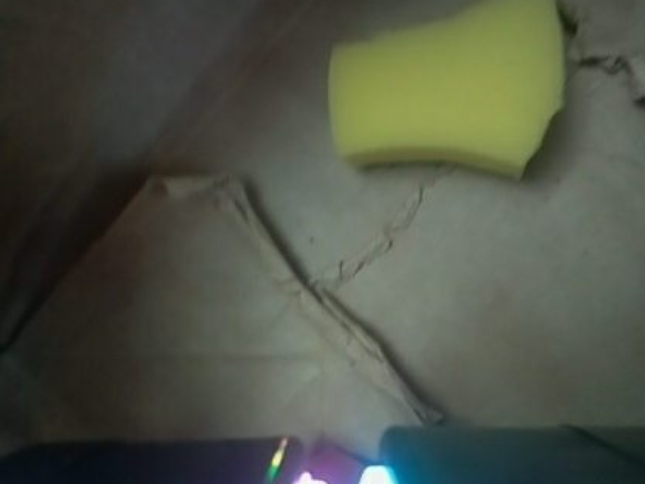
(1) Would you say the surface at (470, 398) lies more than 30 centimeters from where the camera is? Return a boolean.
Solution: false
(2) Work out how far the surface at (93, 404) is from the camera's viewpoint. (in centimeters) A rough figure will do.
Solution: 18 centimeters
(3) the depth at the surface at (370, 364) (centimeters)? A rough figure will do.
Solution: 16 centimeters
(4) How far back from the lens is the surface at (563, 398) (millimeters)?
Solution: 157 millimeters
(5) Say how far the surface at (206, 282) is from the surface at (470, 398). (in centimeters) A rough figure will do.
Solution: 10 centimeters
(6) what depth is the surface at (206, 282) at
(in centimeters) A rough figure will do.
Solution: 18 centimeters
